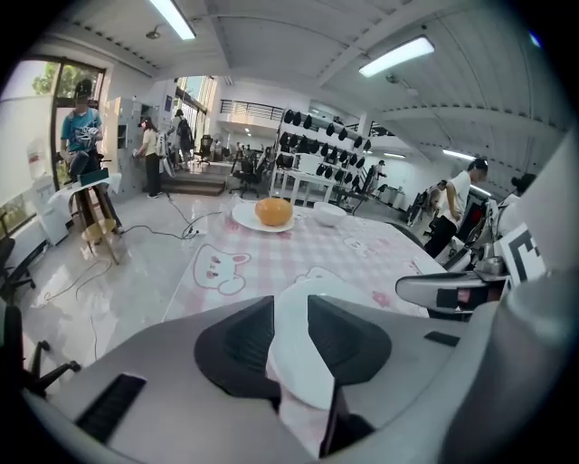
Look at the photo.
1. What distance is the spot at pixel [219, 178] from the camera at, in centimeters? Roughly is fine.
313
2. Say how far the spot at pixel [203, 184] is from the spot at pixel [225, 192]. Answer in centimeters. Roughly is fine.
54
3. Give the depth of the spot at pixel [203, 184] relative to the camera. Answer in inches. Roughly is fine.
103
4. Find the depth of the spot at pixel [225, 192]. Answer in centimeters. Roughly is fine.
275
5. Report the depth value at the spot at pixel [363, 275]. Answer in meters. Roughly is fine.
0.23
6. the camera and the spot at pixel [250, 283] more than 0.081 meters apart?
yes
